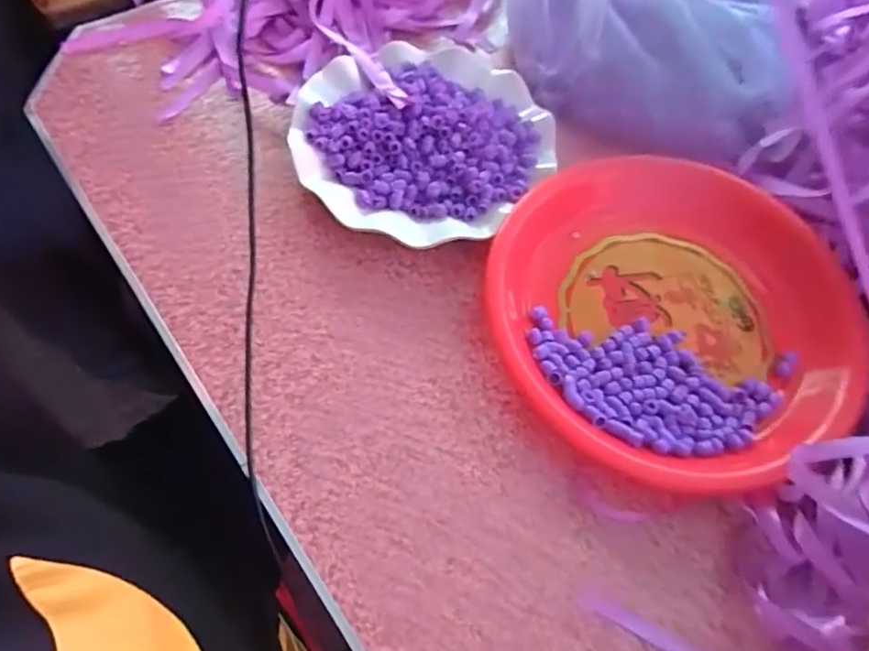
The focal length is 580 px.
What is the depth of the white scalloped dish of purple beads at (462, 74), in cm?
41.2
